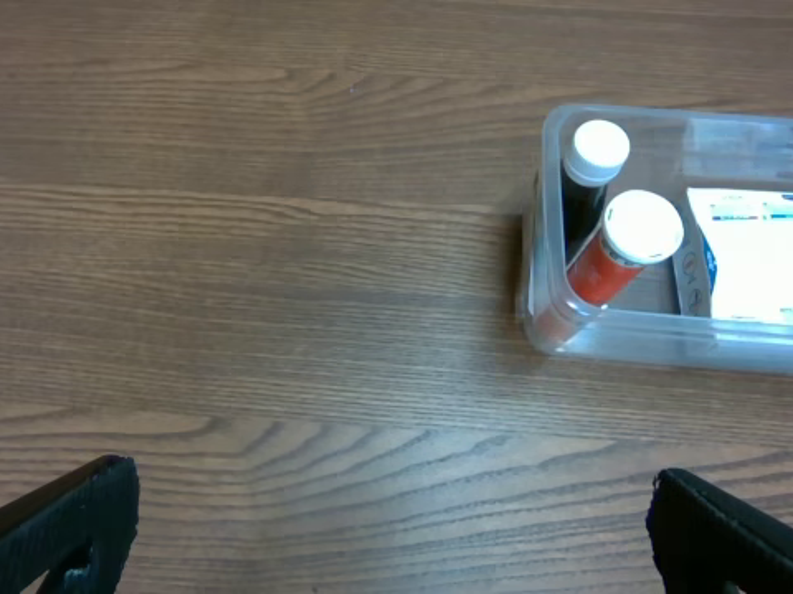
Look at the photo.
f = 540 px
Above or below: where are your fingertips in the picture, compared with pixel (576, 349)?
below

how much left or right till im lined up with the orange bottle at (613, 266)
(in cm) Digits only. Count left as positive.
-10.2

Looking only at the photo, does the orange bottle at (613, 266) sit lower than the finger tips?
no

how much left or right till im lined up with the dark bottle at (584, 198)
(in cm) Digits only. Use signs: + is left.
-10.7

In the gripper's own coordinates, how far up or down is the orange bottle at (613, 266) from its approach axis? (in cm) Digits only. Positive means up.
-2.3

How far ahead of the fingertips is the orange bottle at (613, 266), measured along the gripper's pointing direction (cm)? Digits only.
15.6

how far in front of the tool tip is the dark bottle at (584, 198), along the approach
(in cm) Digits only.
22.2

